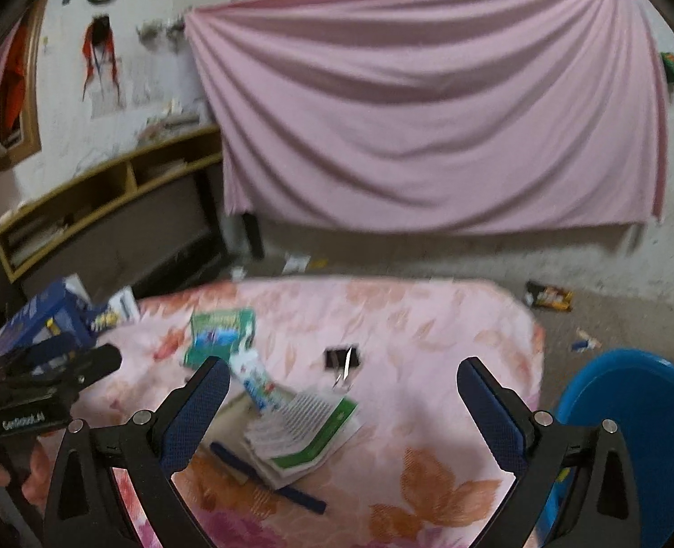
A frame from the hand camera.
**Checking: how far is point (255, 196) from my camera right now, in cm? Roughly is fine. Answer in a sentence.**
The camera is separated from point (255, 196) by 111 cm.

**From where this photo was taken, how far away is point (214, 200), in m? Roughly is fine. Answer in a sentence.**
Along the camera's viewing axis, point (214, 200) is 1.35 m out.

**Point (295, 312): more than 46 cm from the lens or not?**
no

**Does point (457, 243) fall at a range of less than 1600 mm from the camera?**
yes

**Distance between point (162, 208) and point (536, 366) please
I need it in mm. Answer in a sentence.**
In the real scene, point (162, 208) and point (536, 366) are separated by 1464 mm, point to point.

